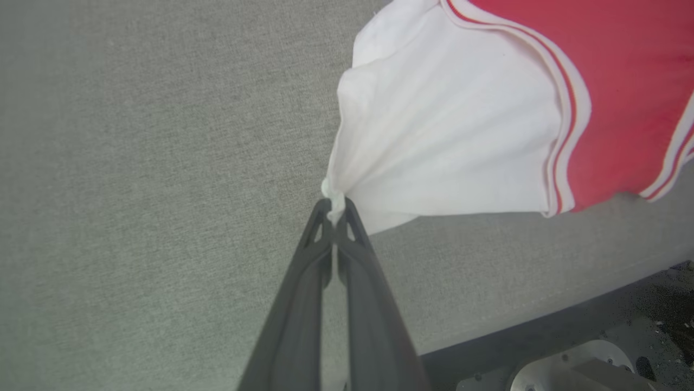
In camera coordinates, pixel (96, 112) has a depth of 168 mm.
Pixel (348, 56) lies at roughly 167 mm from the camera.
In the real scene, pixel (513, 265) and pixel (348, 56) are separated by 163 mm, point to point.
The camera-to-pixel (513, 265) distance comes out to 157 mm.
